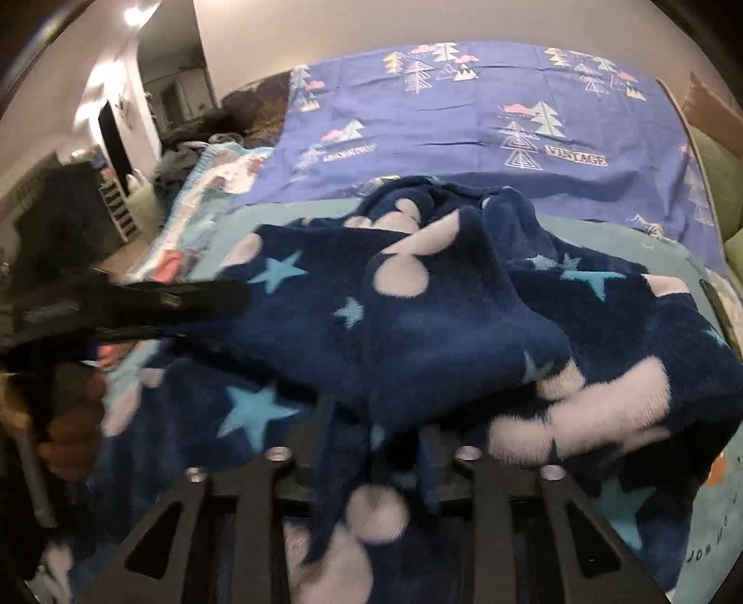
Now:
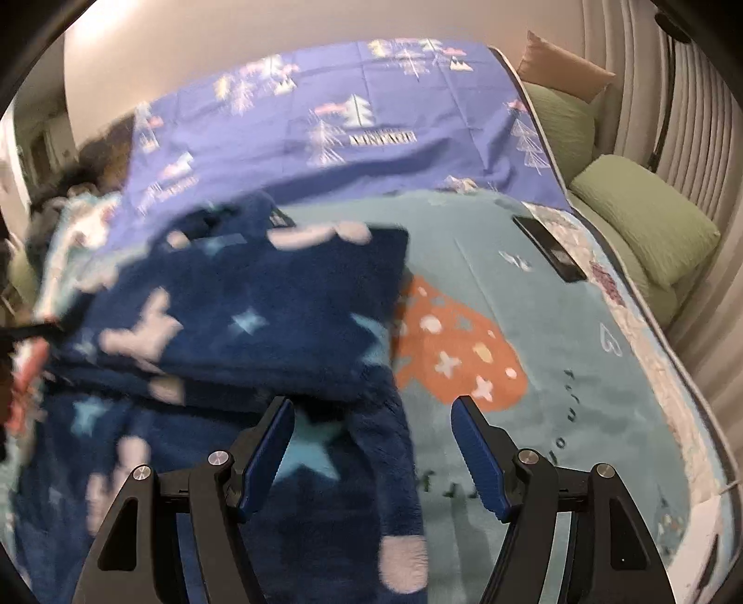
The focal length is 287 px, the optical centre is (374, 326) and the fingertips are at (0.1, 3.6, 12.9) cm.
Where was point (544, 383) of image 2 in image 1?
[730, 467]
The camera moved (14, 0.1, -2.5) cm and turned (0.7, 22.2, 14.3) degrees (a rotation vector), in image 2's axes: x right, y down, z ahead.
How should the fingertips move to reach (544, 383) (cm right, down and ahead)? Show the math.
In image 1: (730, 467)
Lens distortion: too large to triangulate
Depth ≈ 19.0 cm
Right of the camera ≈ 13.0 cm
Down from the camera ≈ 4.4 cm
Offset = (right, down, depth) − fingertips = (13.0, 4.4, 19.0) − (0.1, 3.6, 12.9) = (12.9, 0.8, 6.1) cm
Between the fingers? no
